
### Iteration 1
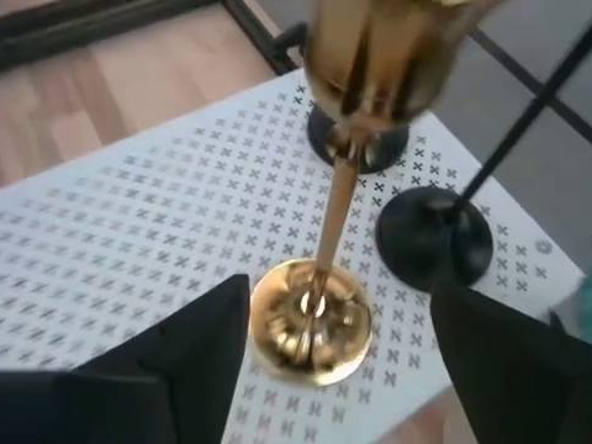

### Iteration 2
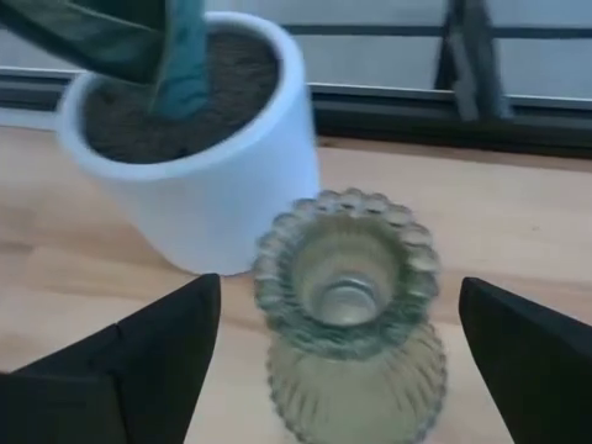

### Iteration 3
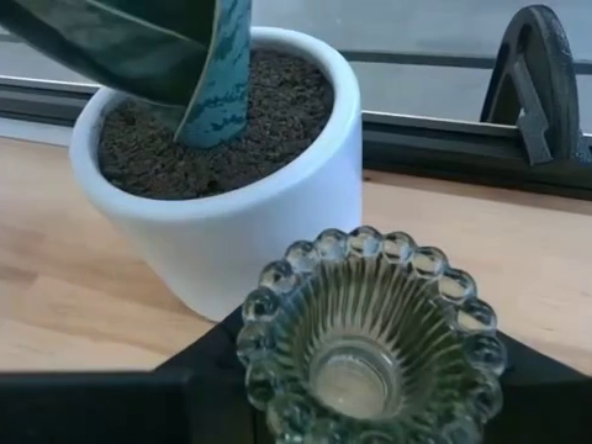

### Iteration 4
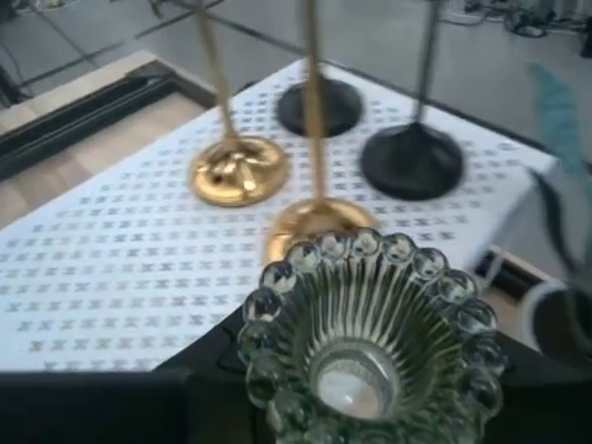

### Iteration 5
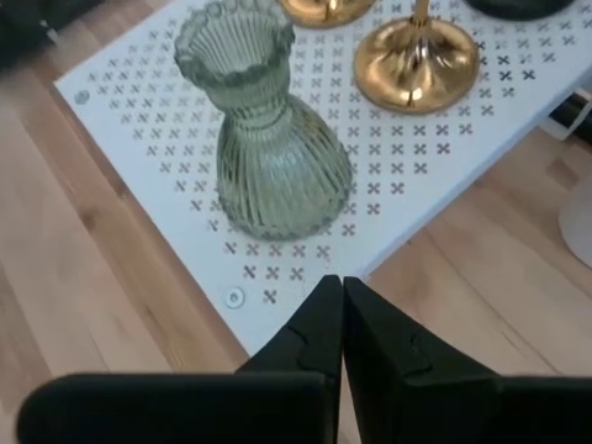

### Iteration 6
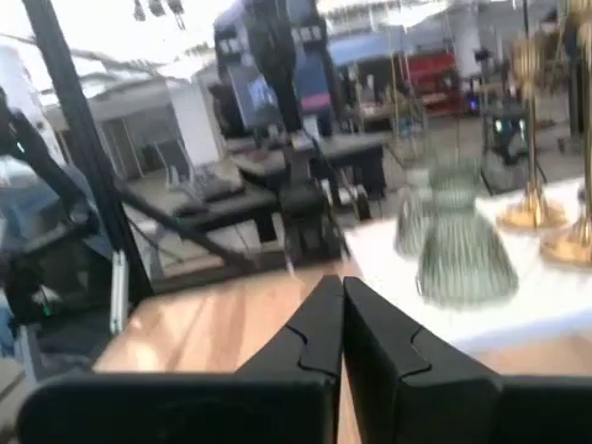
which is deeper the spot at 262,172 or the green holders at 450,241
The spot at 262,172
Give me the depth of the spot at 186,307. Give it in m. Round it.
0.74 m
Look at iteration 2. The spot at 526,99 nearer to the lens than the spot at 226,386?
No
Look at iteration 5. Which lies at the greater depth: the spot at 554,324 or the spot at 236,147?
The spot at 554,324
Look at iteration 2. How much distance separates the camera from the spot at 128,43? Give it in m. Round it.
0.11 m
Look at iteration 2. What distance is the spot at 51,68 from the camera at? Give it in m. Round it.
0.29 m
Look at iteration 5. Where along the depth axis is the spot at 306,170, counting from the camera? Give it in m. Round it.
0.17 m
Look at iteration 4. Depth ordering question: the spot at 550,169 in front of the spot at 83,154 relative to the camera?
Yes
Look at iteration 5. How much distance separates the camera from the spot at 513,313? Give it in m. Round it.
0.31 m
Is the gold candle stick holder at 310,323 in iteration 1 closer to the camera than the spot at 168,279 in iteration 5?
Yes
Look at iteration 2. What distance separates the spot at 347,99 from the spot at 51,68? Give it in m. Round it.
0.21 m
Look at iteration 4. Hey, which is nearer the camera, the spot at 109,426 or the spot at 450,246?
The spot at 109,426
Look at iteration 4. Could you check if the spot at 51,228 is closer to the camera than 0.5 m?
Yes
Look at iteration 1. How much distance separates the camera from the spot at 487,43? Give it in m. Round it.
1.88 m
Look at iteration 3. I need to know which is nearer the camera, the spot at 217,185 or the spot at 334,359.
The spot at 334,359
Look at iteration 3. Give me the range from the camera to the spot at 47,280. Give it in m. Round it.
0.19 m
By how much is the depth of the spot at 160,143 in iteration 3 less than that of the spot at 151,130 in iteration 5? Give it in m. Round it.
0.11 m
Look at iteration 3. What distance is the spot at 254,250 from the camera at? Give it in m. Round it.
0.12 m
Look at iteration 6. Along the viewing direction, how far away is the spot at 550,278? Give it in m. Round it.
0.27 m
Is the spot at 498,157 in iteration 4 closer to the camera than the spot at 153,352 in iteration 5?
Yes
